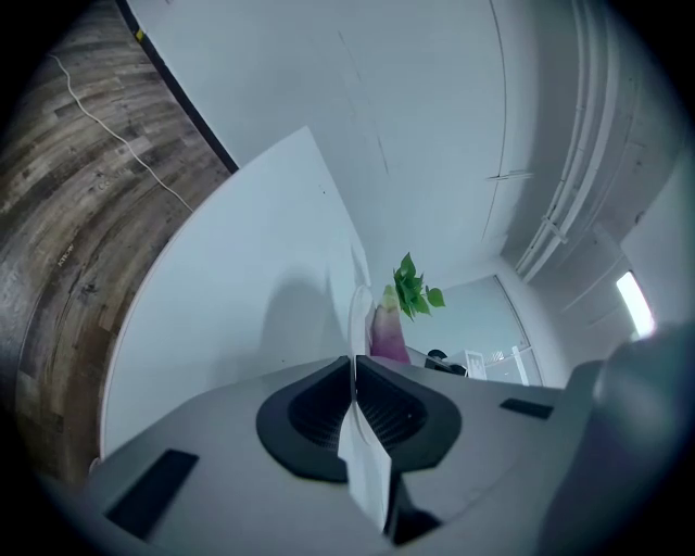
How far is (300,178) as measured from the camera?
0.788ft

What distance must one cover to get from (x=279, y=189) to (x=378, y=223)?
1.359 metres

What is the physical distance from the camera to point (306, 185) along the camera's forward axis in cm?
26.3

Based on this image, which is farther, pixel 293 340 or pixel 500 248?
pixel 500 248

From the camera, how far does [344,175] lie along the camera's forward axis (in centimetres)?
108.1

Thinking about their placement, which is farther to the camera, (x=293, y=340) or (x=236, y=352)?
(x=293, y=340)

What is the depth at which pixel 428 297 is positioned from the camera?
504 millimetres

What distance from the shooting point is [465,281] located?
2.040 m

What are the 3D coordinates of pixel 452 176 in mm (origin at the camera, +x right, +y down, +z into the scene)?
(854, -835, 1106)

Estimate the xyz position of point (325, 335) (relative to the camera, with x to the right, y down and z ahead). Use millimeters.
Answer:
(-29, 69, 188)

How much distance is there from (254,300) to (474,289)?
2567 mm

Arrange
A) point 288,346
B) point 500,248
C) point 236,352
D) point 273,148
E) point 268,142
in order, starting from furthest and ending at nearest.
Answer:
point 500,248 → point 268,142 → point 273,148 → point 288,346 → point 236,352

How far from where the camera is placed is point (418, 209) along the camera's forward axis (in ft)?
4.391

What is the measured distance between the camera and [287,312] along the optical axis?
0.132 meters

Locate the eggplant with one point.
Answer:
[388, 333]

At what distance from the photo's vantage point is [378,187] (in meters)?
1.171

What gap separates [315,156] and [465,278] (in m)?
2.434

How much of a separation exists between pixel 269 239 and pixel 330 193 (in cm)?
35.6
